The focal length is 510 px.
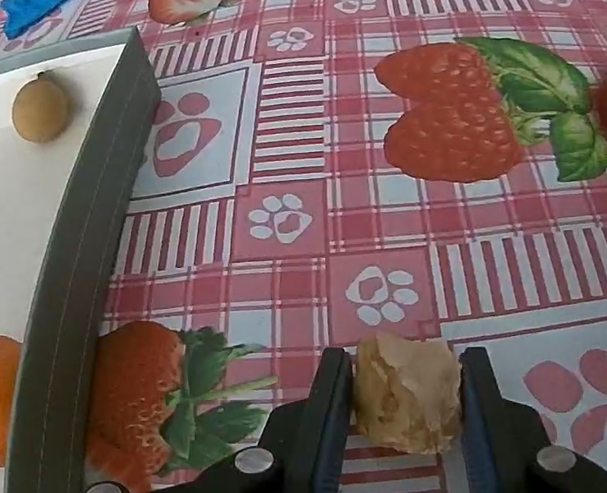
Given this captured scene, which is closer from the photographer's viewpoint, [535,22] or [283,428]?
[283,428]

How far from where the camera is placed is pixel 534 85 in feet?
0.567

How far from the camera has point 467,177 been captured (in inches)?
6.10

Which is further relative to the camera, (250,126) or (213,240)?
(250,126)

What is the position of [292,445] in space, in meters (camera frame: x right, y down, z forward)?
(-0.003, 0.037, 0.089)

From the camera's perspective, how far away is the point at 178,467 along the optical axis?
0.400 ft

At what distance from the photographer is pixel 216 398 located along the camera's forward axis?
13.0 centimetres

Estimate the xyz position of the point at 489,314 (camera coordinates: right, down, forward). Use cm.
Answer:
(5.0, 1.9, 12.9)

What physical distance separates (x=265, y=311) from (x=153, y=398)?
4.1cm

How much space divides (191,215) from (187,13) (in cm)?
13.4

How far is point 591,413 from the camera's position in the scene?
0.109 metres

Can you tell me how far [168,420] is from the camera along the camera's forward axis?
0.130 metres

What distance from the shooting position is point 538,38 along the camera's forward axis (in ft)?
0.616

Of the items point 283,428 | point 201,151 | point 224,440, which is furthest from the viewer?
point 201,151

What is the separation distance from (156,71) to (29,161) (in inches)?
2.75

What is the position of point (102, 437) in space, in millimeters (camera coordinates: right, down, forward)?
(-60, 54, 130)

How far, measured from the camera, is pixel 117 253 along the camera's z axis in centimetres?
16.3

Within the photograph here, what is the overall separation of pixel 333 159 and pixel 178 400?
0.298 ft

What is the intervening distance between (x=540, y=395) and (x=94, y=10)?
0.303 meters

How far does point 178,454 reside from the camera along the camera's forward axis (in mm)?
124

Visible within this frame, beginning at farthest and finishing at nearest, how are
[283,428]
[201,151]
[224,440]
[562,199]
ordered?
[201,151] → [562,199] → [224,440] → [283,428]

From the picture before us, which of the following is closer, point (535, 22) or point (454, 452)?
point (454, 452)

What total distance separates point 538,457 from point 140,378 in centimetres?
10.8
